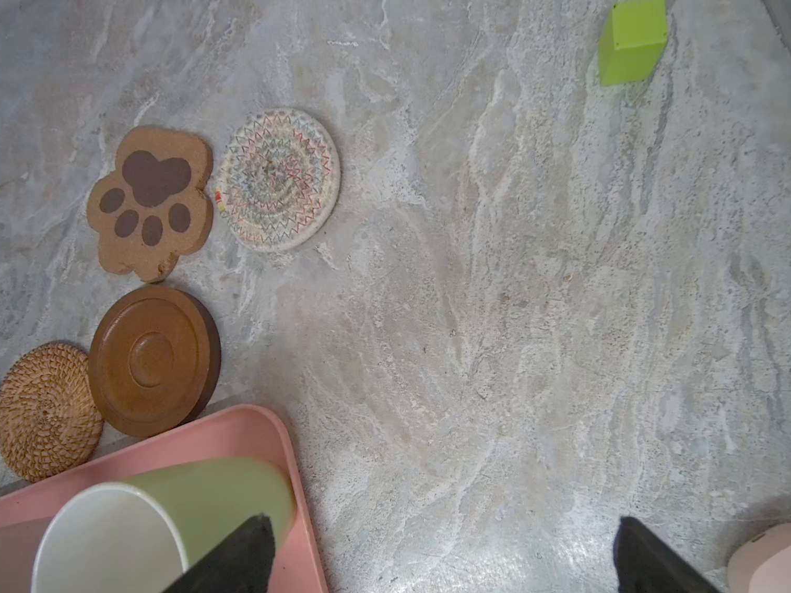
Would moving the gripper left in the camera's view bring it closer to the green block @ (635, 33)?
(1) no
(2) yes
(1)
Which piece, left or right, would the wooden disc @ (155, 348) land in if the picture were sliced top to bottom at a point between the green block @ (635, 33) and the wooden disc @ (155, 348)?
(1) right
(2) left
(2)
